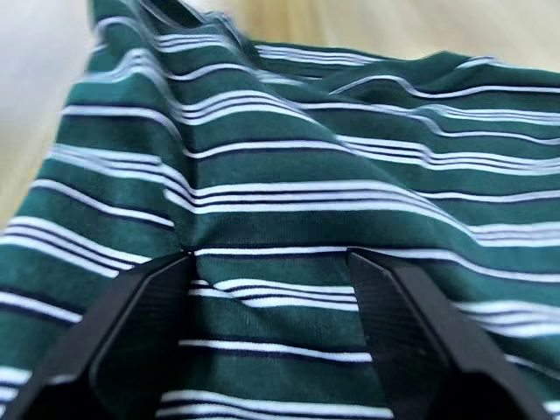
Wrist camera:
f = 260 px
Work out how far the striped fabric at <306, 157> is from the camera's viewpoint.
around 9.8 cm

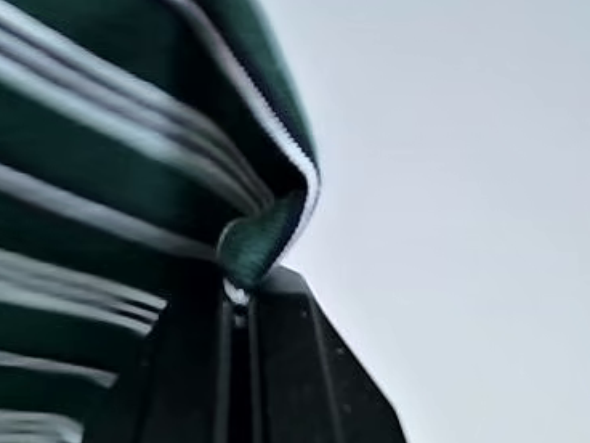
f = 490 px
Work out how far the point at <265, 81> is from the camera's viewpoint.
around 8.5 cm

